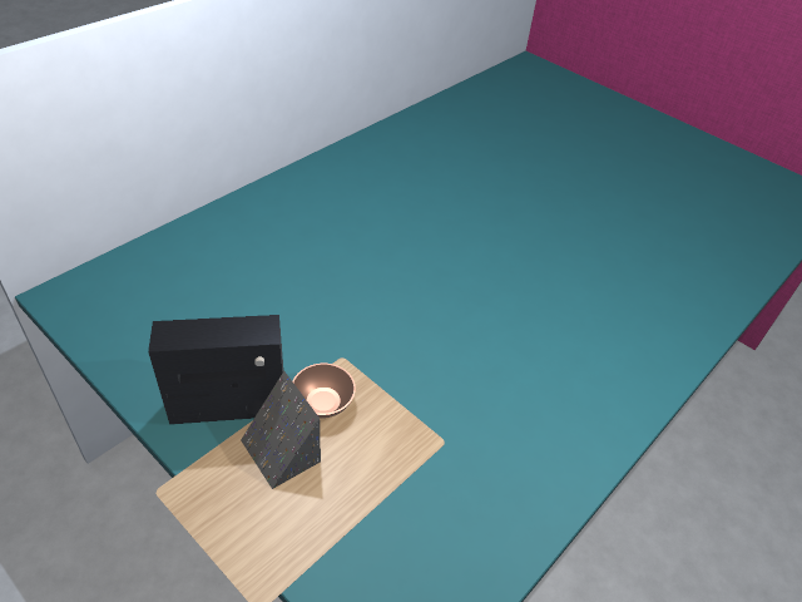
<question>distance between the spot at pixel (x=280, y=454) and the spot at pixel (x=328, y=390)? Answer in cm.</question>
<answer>18.4</answer>
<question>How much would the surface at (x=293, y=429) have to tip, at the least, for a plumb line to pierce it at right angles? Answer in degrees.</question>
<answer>54</answer>
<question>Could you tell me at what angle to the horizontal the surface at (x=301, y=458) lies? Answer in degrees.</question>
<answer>89</answer>
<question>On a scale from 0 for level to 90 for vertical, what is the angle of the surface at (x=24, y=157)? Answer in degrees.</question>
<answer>90</answer>
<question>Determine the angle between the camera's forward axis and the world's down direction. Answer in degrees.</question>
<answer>45</answer>
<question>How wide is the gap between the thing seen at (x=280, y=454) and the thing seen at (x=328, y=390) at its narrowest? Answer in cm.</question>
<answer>1.2</answer>
